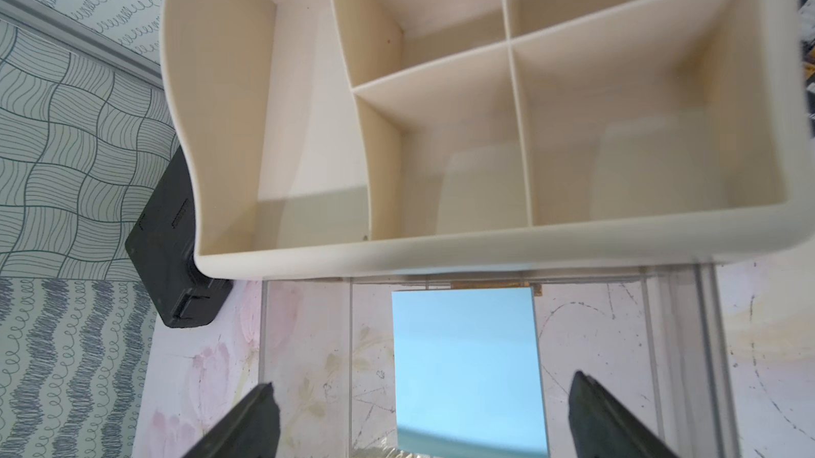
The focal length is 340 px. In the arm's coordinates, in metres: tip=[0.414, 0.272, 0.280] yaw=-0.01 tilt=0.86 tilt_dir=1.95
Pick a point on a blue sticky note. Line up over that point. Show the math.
Blue sticky note: at (468, 372)
Where the gripper would land: (490, 370)
Offset right in the image ≈ -0.011 m
Offset up in the image ≈ -0.002 m
Image right, in the arm's axes = (cos(yaw), sin(yaw)) = (cos(-0.01), sin(-0.01)) = (1.000, -0.010)
Image up, in the arm's axes = (-sin(yaw), cos(yaw)) = (0.010, 1.000)
Move = offset right × image right + offset up × image up = -0.011 × (1.000, -0.010) + (-0.002) × (0.010, 1.000) = (-0.011, -0.002) m
Goal = tip + move = (0.414, 0.272) + (-0.011, -0.002) = (0.403, 0.270) m
Length of the move = √((-0.011)² + (-0.002)²) = 0.011 m
Lined up already (within 0.02 m)? 0.011 < 0.02, so yes
